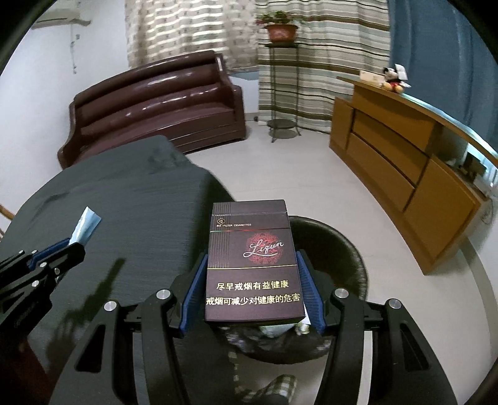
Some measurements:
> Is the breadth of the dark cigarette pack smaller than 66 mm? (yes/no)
yes
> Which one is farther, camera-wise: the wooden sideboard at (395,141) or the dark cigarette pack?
Probably the wooden sideboard.
